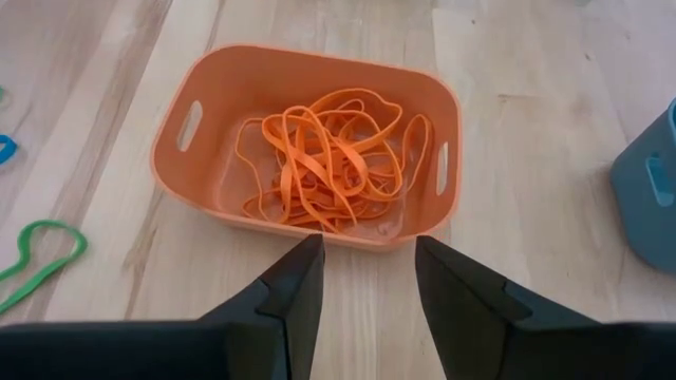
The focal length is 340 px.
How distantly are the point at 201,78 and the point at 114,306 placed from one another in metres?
0.140

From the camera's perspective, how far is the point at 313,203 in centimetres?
20.4

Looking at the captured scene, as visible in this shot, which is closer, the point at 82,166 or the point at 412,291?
the point at 412,291

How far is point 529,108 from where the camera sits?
0.267 meters

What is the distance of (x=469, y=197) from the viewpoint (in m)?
0.231

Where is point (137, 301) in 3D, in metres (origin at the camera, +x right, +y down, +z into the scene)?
(-0.115, 0.062, 0.195)

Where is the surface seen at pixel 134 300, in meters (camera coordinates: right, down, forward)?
(-0.117, 0.062, 0.195)

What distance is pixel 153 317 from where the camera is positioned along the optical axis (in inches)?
7.53

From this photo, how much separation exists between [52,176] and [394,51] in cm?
26.9

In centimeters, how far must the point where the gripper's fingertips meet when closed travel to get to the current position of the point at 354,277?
10.2

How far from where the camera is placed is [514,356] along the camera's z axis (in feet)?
0.190

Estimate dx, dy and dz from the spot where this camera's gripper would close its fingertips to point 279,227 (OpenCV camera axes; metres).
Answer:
(-0.041, 0.000, 0.068)

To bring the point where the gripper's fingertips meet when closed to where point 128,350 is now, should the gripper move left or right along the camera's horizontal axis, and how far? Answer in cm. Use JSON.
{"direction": "left", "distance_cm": 3.2}

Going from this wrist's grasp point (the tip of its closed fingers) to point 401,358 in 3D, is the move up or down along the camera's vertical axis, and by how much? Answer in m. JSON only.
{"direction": "down", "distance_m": 0.073}

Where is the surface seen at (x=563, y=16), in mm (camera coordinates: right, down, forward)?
(209, -164, 316)

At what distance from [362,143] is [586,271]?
0.162 meters

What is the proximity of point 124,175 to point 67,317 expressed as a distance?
3.55 inches

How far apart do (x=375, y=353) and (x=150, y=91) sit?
0.801 feet

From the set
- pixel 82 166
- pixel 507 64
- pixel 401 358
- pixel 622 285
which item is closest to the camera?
pixel 401 358

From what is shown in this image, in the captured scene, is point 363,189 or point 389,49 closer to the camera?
point 363,189

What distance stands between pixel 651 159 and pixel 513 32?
0.164m

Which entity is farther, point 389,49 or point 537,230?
point 389,49

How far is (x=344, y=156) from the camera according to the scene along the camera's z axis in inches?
8.01

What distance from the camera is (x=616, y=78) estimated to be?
0.931ft

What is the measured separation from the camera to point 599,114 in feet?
0.874

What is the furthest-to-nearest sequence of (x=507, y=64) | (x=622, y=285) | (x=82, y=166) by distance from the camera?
(x=507, y=64) > (x=82, y=166) > (x=622, y=285)

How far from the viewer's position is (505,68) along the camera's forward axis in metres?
0.284
